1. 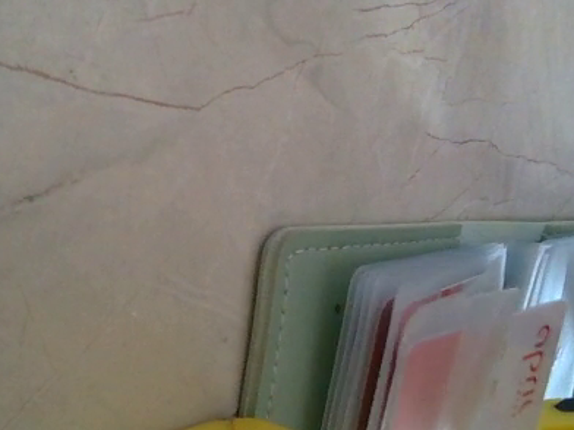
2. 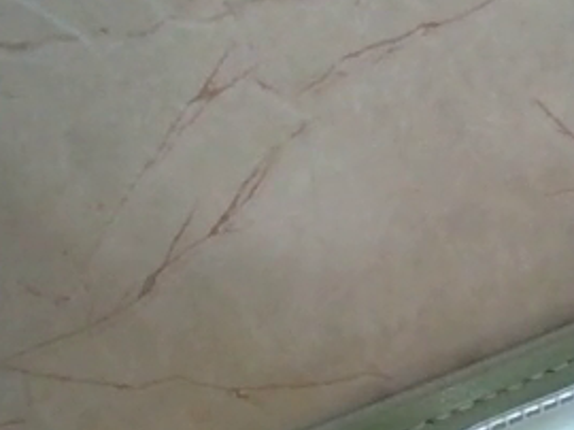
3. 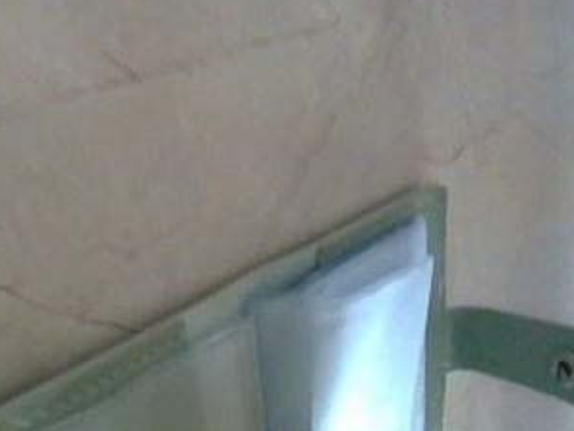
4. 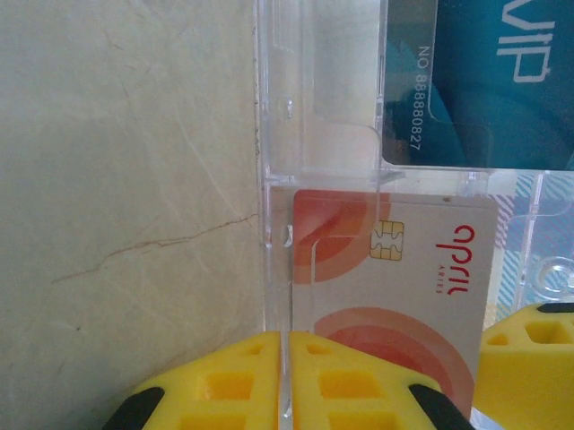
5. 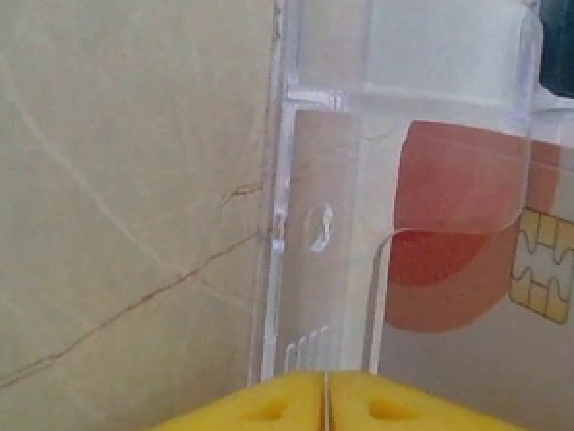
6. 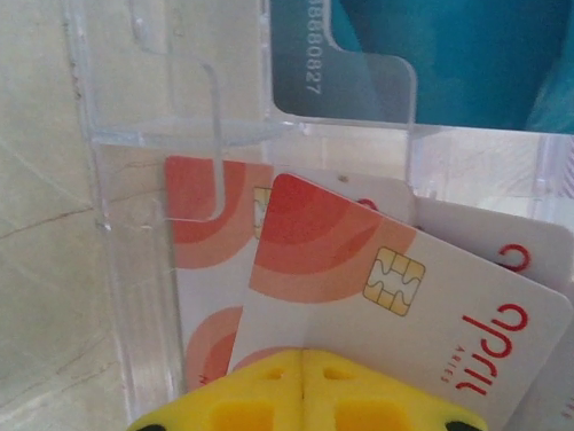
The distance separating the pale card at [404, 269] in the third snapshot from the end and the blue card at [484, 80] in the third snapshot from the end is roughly 0.054 metres.
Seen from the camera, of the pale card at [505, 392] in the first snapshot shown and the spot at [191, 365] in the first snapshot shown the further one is the pale card at [505, 392] in the first snapshot shown.
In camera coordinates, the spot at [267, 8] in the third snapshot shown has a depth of 0.148 metres.
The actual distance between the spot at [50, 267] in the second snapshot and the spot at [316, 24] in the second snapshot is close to 0.032 metres.
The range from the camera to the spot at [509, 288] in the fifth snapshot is 0.088 metres.
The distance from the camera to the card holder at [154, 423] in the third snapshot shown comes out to 0.132 metres.
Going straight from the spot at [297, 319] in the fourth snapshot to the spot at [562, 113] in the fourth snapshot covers 0.091 metres.
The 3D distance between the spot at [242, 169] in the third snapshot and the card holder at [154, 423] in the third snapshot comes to 0.051 metres.
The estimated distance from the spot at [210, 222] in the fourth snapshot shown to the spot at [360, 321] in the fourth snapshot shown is 0.056 metres.
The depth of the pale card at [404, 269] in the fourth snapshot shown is 0.099 metres.
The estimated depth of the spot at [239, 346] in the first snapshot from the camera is 0.090 metres.
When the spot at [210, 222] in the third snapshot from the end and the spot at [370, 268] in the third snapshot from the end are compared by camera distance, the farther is the spot at [370, 268] in the third snapshot from the end.
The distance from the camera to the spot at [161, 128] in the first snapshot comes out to 0.072 metres.
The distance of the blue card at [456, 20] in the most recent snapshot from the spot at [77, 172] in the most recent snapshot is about 0.074 metres.
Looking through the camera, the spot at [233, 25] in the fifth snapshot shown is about 0.085 metres away.
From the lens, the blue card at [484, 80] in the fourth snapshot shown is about 0.089 metres away.
